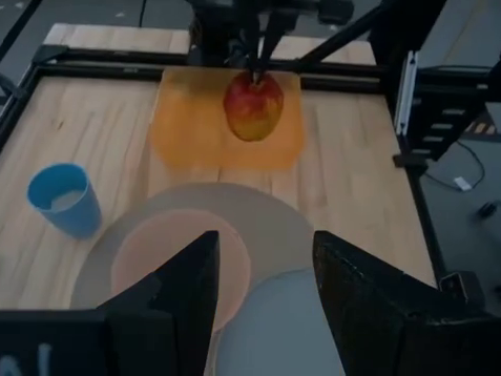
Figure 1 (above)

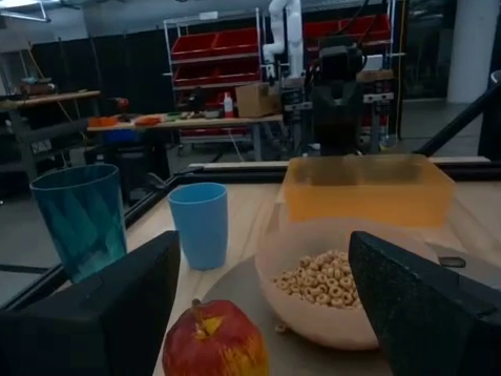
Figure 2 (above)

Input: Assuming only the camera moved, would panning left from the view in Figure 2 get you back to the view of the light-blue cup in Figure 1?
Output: No
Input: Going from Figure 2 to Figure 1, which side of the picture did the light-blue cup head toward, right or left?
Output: Left
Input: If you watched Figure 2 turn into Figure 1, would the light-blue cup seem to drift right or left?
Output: Left
